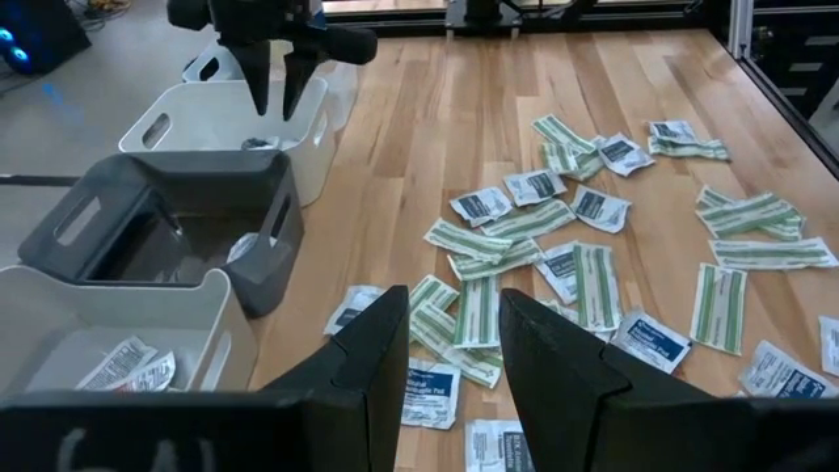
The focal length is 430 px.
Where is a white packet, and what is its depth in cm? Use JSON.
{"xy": [429, 407], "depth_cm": 30.1}
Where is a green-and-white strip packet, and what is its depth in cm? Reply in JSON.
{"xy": [741, 255], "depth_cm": 37.2}
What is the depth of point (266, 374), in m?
0.329
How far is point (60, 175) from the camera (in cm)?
203.6
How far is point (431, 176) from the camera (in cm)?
47.7
